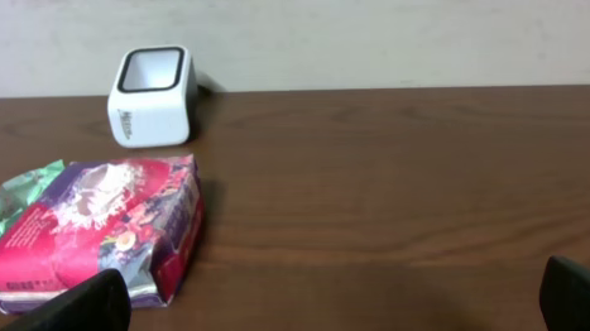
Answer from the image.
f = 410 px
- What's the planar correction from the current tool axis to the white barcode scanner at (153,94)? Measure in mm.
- Left by 197 millimetres, down by 60 millimetres.
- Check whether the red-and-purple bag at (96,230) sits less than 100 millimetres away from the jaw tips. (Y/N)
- N.
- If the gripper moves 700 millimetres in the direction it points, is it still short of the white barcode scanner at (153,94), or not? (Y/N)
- N.
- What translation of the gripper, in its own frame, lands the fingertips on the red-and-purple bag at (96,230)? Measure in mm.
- Left by 156 millimetres, down by 91 millimetres, forward by 156 millimetres.
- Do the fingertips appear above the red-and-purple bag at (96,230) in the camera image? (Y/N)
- N.
